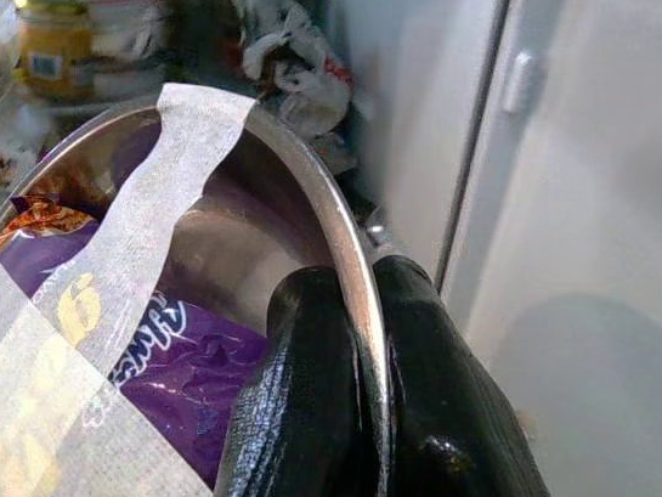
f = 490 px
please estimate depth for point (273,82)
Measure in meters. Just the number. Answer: 0.482
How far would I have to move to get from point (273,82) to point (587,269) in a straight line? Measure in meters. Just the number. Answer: 0.334
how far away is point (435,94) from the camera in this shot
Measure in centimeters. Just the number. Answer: 39.6
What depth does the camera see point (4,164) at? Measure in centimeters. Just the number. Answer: 41.6
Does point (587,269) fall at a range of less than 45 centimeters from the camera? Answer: yes
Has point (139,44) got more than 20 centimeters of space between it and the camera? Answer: yes
